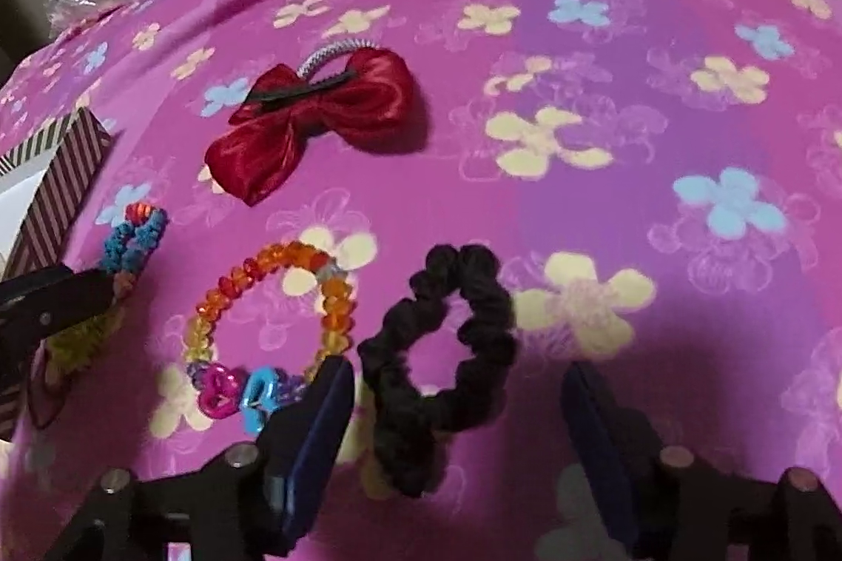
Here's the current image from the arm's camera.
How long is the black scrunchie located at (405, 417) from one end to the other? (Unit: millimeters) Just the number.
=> 60
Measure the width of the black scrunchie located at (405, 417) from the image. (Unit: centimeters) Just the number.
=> 4
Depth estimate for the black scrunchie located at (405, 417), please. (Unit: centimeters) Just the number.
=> 11
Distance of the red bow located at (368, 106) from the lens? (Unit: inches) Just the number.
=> 7
